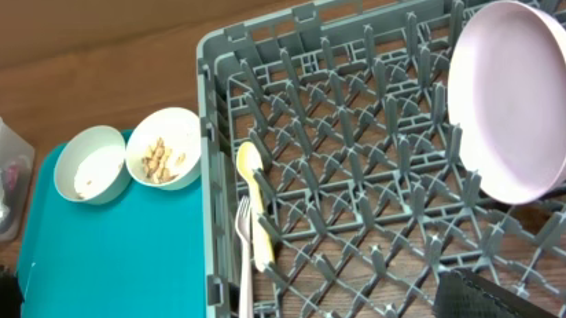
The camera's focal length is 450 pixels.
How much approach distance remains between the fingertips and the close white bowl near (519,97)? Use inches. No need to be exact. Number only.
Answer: 12
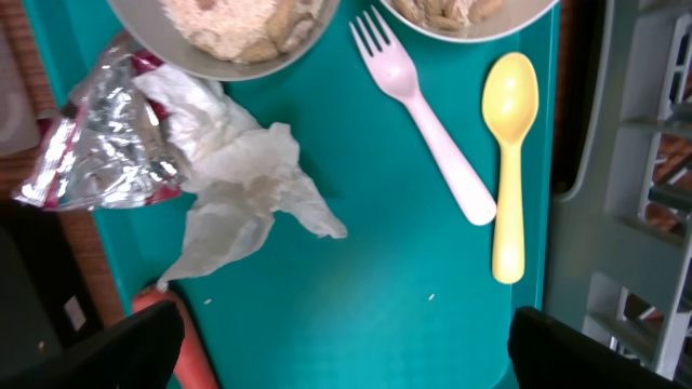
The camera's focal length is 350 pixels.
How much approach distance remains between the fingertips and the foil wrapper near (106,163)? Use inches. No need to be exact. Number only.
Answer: 5
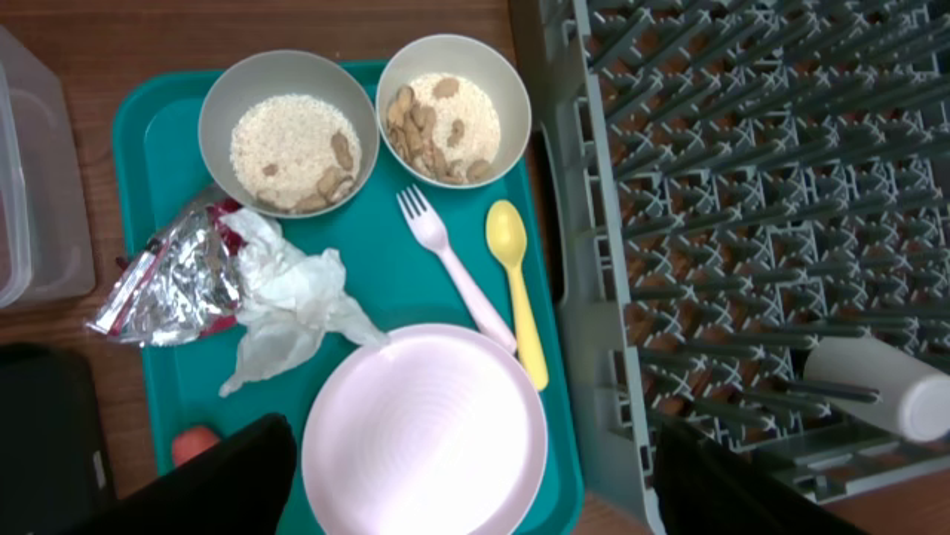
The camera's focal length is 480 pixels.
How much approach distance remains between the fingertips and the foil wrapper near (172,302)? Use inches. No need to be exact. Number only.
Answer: 8
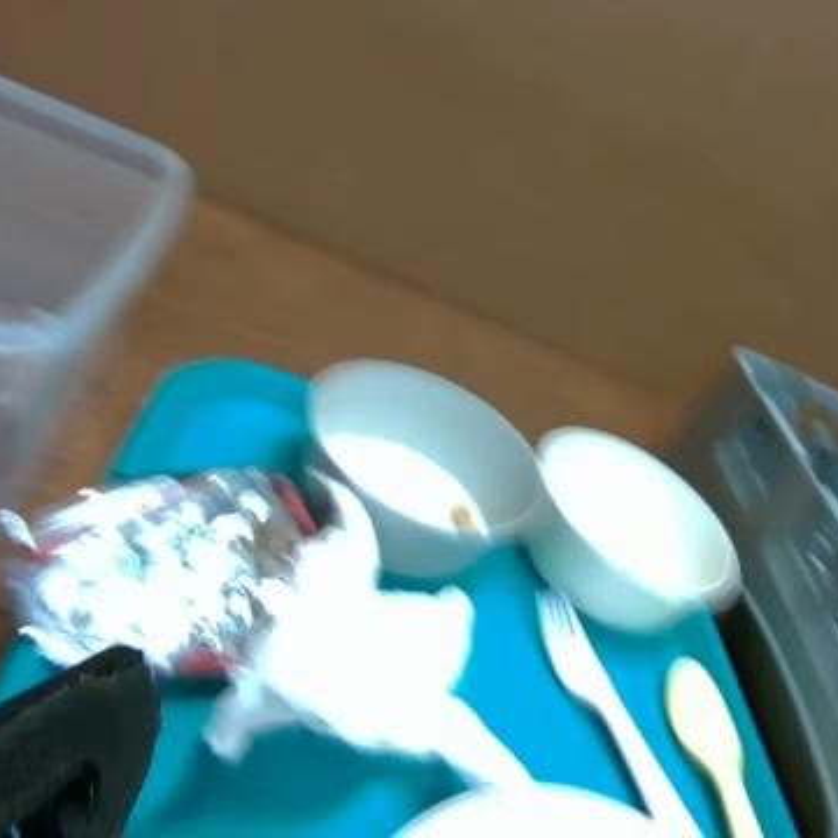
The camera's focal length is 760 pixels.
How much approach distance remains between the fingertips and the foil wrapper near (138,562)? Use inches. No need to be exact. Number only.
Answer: 5
